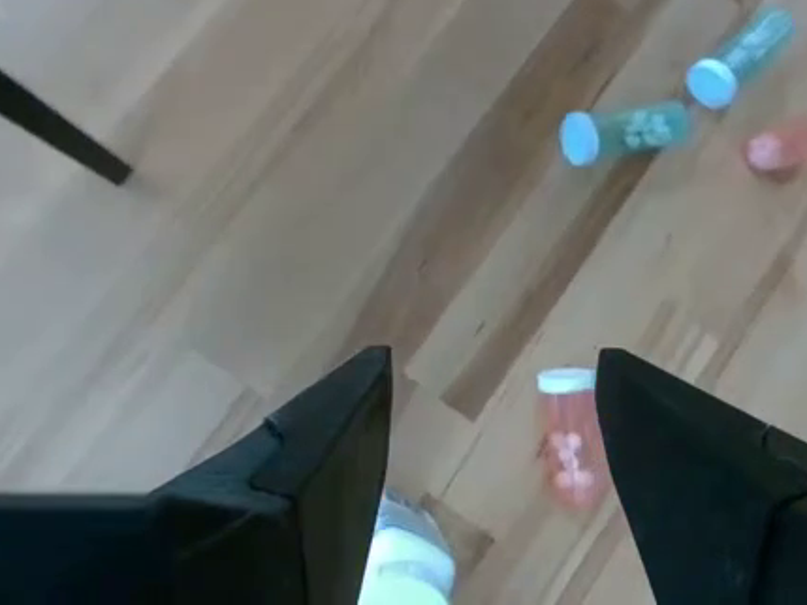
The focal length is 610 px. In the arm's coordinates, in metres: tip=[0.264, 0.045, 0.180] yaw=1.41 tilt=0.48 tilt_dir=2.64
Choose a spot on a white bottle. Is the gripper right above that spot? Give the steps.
White bottle: pixel (411, 564)
Going straight down, the gripper lands at: (404, 349)
Gap right in the picture ≈ -0.005 m
Gap up in the picture ≈ -0.078 m
Picture right, in the arm's axes = (cos(yaw), sin(yaw)) = (cos(1.41), sin(1.41)) = (0.160, 0.987)
Picture up, in the arm's axes = (-sin(yaw), cos(yaw)) = (-0.987, 0.160)
Move = gap right · picture right + gap up · picture up = -0.005 · (0.160, 0.987) + (-0.078) · (-0.987, 0.160) = (0.076, -0.017) m
New position = tip + move = (0.264, 0.045) + (0.076, -0.017) = (0.340, 0.028) m
Distance to move = √(0.076² + (-0.017)²) = 0.078 m
Lined up (within 0.02 m)? 0.078 ≥ 0.02, so no
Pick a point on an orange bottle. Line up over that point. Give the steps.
Orange bottle: pixel (572, 444)
Going straight down, the gripper lands at: (404, 349)
Gap right in the picture ≈ 0.084 m
Gap up in the picture ≈ -0.047 m
Picture right, in the arm's axes = (cos(yaw), sin(yaw)) = (cos(1.41), sin(1.41)) = (0.160, 0.987)
Picture up, in the arm's axes = (-sin(yaw), cos(yaw)) = (-0.987, 0.160)
Move = gap right · picture right + gap up · picture up = 0.084 · (0.160, 0.987) + (-0.047) · (-0.987, 0.160) = (0.060, 0.075) m
New position = tip + move = (0.264, 0.045) + (0.060, 0.075) = (0.324, 0.120) m
Distance to move = √(0.060² + 0.075²) = 0.096 m
Lined up already (within 0.02 m)? 0.096 ≥ 0.02, so no
